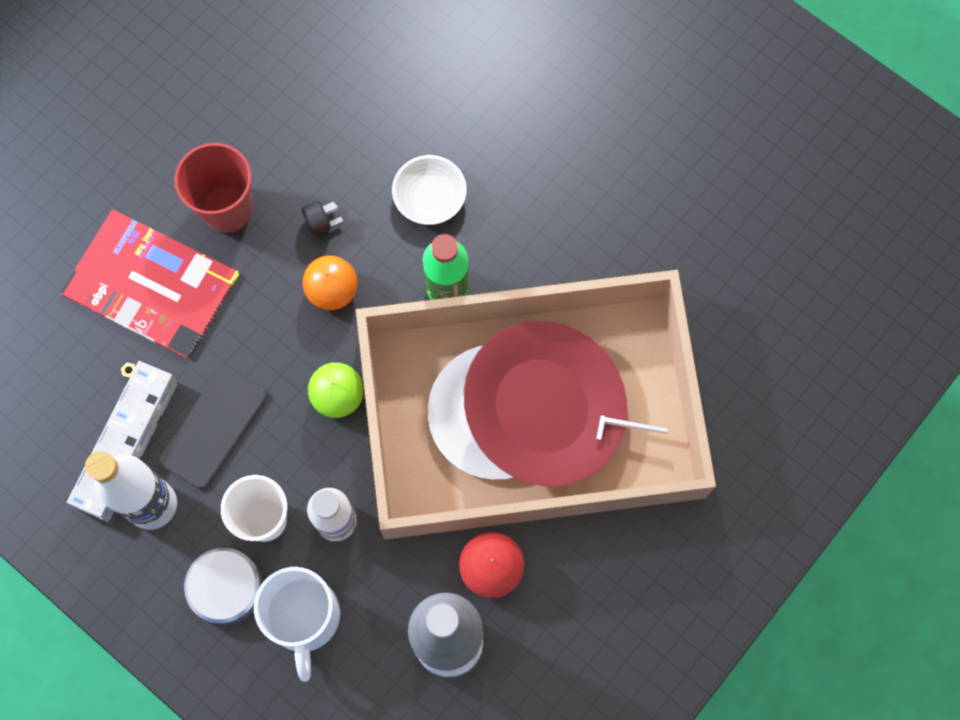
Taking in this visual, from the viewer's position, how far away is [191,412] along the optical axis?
1.685 metres

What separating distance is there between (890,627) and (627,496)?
1.007m

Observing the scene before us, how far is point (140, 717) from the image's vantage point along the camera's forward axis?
2.356 metres

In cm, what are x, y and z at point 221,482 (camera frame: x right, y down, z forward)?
(-30.5, 14.5, 167.1)

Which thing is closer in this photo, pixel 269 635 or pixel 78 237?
pixel 269 635

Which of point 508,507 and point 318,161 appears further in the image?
point 318,161

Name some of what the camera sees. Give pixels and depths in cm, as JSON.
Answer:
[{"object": "box", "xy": [127, 429], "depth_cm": 165.0}, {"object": "bottle", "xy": [446, 268], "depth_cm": 161.7}]

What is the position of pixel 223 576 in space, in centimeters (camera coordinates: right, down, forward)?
(-29.1, 24.6, 160.6)

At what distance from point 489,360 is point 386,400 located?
13.8 cm

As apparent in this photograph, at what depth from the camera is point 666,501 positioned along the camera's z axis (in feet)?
5.413

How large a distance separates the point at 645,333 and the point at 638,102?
30.8 centimetres

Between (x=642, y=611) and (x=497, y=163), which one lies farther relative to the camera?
(x=497, y=163)

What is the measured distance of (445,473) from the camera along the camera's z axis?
1670 mm

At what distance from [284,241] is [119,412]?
0.292m

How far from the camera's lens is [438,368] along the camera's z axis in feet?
5.592

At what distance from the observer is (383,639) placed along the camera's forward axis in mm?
1621

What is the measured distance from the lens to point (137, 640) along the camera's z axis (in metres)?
1.621

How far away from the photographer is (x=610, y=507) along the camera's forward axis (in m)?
1.639
